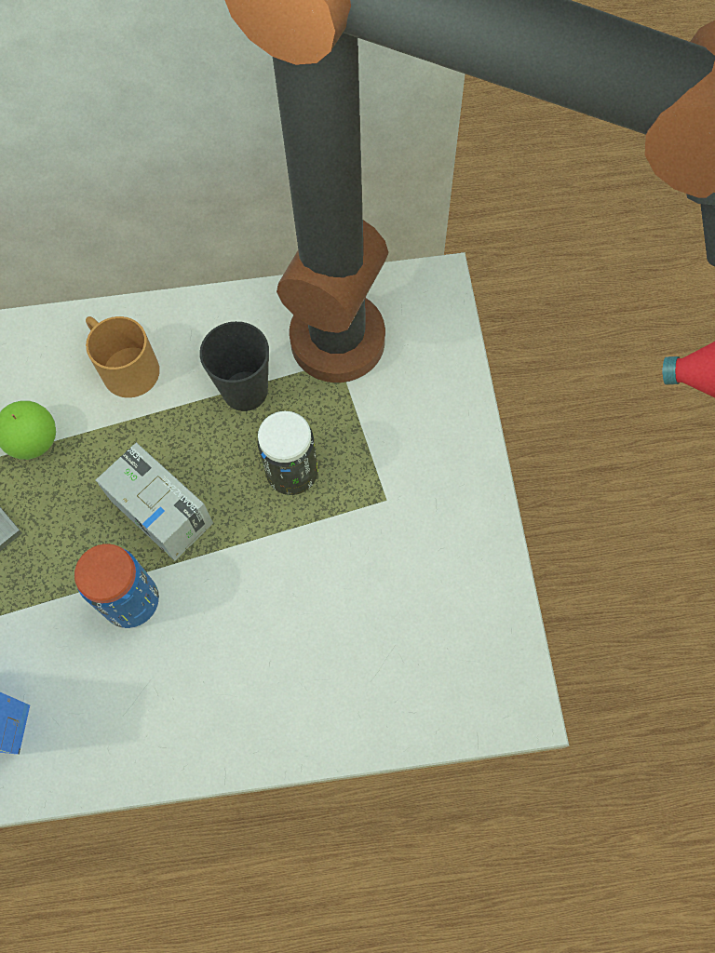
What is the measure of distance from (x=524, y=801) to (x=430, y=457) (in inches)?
38.50

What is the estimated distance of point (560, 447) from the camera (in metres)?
2.209

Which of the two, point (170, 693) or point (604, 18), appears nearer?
point (604, 18)

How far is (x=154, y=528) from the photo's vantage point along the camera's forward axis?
45.43 inches

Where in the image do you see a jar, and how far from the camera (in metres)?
(288, 452), 1.136 metres

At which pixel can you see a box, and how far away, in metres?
(155,501), 1.167 metres

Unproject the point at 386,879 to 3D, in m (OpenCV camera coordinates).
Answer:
(0.058, 0.798, 1.868)

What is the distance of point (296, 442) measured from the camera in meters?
1.141

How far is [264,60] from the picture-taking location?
1203 mm

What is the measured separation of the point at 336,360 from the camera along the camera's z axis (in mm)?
1282

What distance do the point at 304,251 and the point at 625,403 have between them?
53.38 inches

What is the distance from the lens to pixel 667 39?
773 millimetres

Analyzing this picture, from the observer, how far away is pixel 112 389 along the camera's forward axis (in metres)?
1.293

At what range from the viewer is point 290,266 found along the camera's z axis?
1.145 meters

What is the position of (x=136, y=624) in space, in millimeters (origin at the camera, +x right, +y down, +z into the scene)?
(-275, 185, 1173)

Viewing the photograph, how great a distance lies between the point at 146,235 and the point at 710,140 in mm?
958

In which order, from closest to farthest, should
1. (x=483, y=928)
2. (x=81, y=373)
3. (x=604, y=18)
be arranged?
1. (x=604, y=18)
2. (x=81, y=373)
3. (x=483, y=928)

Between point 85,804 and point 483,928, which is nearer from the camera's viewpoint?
point 85,804

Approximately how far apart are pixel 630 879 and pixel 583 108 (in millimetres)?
1573
